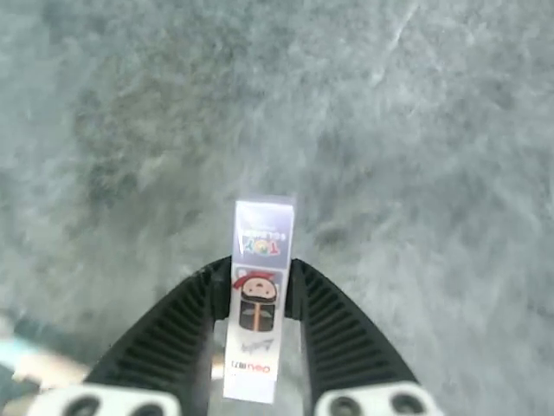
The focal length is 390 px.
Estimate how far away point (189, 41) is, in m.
0.153
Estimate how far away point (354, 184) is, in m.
0.165
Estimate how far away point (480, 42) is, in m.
0.150
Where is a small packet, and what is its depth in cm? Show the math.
Position in the image: (264, 220)
Opposite edges: (231, 297), (285, 301)
Apparent span = sqrt((285 - 231)^2 + (301 - 297)^2) = 54 px
True span: about 1.7 cm
Depth = focal length * true span / apparent span = 390 * 1.7 / 54 = 12.3 cm
